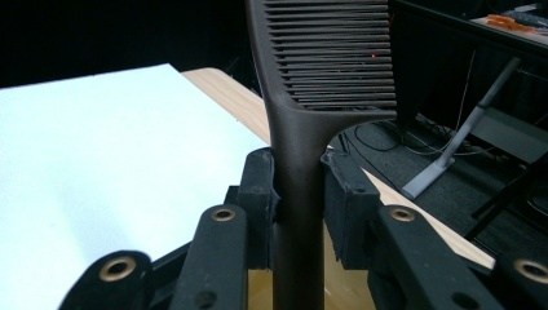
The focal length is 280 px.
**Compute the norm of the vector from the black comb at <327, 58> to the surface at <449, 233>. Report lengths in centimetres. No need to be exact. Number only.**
31

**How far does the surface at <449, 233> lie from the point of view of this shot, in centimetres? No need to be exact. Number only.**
32

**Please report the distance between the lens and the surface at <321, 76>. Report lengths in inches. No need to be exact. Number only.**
4

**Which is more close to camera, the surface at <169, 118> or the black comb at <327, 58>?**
black comb at <327, 58>

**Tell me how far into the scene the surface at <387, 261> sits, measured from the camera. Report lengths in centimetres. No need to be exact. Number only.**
7

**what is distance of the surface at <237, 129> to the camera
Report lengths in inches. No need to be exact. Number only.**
15

